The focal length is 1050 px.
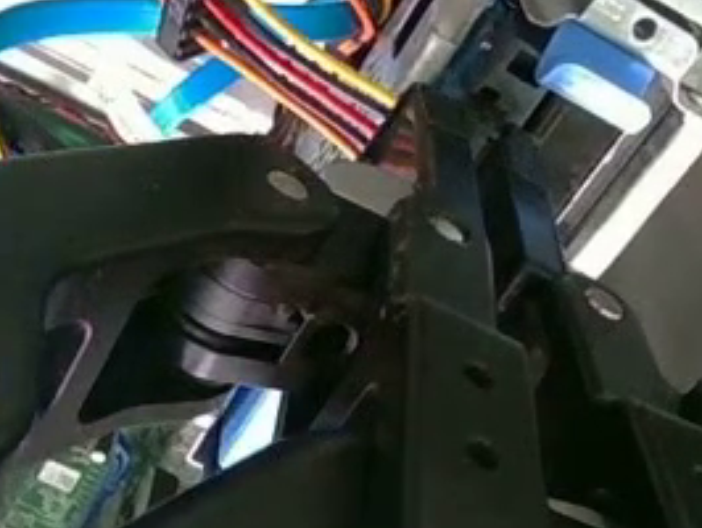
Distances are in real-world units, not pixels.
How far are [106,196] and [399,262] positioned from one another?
32mm

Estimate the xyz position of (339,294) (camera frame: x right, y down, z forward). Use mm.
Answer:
(-1, 3, 116)

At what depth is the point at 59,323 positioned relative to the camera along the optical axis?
0.304ft

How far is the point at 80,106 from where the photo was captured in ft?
0.949

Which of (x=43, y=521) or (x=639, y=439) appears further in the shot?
(x=43, y=521)

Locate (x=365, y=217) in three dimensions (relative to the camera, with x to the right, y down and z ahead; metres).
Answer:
(0.002, -0.005, 0.124)

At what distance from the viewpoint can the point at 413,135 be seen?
15.1 centimetres

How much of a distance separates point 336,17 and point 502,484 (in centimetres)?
13.7

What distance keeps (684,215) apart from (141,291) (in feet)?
0.648

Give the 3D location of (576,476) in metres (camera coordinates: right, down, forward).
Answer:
(0.024, 0.022, 0.111)

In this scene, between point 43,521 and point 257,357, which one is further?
point 43,521

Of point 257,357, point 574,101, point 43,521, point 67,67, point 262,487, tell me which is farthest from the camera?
point 43,521

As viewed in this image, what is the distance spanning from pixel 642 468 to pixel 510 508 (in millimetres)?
22

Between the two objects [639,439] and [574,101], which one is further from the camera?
[574,101]

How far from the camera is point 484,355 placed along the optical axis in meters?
0.098

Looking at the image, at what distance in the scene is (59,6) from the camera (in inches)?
6.89

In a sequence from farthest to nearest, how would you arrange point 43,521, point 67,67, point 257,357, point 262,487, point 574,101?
point 43,521 > point 67,67 > point 574,101 > point 257,357 > point 262,487

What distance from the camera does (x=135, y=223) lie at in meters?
0.098

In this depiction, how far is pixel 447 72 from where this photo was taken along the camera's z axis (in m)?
0.160

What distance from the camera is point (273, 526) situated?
8.0 centimetres

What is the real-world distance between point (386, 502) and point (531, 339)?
56 mm

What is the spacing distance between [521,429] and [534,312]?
4.4 cm

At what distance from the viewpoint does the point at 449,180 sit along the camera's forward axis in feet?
0.450
